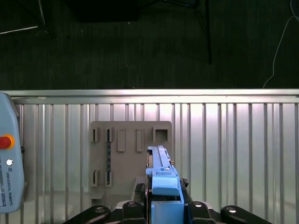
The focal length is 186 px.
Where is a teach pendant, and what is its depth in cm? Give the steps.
Position in the image: (8, 173)
Endpoints: (12, 102), (12, 211)
Apparent size = 211 - 102 = 109 px
True size ~ 26.6 cm
Distance from the camera = focal length * true size / apparent size = 186 * 26.6 / 109 = 45.4 cm
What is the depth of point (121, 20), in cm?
129.8
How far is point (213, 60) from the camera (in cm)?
129.0
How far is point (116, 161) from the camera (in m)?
0.468
